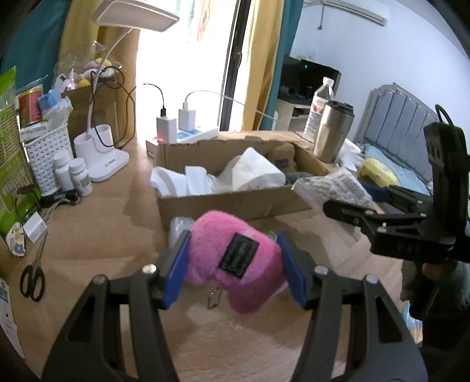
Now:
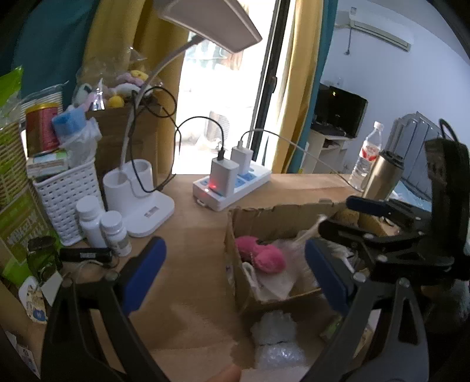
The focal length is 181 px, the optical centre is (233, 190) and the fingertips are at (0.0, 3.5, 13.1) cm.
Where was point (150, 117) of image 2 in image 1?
[108, 90]
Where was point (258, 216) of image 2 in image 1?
[186, 150]
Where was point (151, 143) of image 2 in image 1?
[111, 112]
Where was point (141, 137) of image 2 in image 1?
[103, 107]
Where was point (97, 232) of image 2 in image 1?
[67, 176]
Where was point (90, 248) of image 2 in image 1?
[62, 191]
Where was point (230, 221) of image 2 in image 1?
[161, 155]
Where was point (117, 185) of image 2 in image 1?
[83, 142]
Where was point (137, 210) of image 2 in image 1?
[99, 162]
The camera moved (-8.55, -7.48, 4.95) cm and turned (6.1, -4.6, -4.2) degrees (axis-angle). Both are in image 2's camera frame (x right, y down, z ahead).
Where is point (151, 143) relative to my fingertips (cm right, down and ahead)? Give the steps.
Same point in image 1: (111, 112)
Lens distortion: too large to triangulate
Depth ≈ 29.5 cm
Right of the camera ≈ -15.0 cm
Down from the camera ≈ -8.4 cm
Offset = (right, down, depth) - fingertips = (-15.0, -8.4, 29.5) - (0.0, 3.5, 13.1) = (-15.0, -11.9, 16.4) cm
If I closed now, would that point be between the fingertips? no
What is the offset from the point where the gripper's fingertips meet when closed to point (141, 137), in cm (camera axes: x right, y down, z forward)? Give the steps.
Same point in image 1: (103, 107)
Lens distortion: too large to triangulate
Depth ≈ 27.5 cm
Right of the camera ≈ -16.1 cm
Down from the camera ≈ -9.2 cm
Offset = (right, down, depth) - fingertips = (-16.1, -9.2, 27.5) - (0.0, 3.5, 13.1) = (-16.1, -12.7, 14.4) cm
If I closed now, would that point be between the fingertips? no
